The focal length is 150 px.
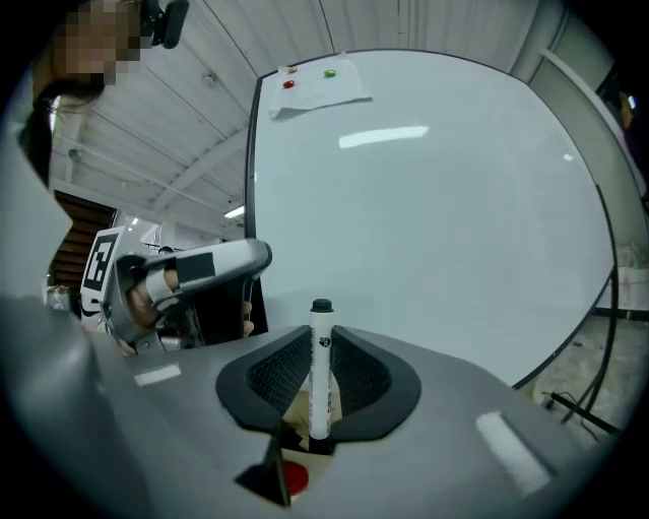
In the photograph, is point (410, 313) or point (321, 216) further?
point (321, 216)

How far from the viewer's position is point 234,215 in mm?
2162

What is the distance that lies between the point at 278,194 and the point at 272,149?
0.084m

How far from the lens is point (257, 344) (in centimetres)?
7.9

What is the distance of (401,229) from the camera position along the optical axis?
163 mm

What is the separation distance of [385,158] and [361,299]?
181 mm

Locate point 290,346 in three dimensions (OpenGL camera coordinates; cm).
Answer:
(-2.1, -5.4, -8.6)

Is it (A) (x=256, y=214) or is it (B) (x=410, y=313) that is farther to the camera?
(A) (x=256, y=214)

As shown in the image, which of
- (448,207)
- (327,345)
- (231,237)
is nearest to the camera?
(327,345)

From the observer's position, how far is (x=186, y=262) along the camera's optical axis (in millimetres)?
87

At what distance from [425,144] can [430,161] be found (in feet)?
0.103

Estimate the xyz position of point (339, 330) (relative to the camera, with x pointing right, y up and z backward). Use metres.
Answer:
(0.010, -0.049, -0.099)

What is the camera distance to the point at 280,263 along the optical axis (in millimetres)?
192

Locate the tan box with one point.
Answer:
(296, 423)

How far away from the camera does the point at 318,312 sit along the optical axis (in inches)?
4.07

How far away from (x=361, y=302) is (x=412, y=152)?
8.16 inches

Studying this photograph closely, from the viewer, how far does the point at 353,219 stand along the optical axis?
17.7cm

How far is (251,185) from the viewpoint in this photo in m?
0.205

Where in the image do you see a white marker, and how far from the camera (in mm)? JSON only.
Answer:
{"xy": [320, 371], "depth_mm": 101}
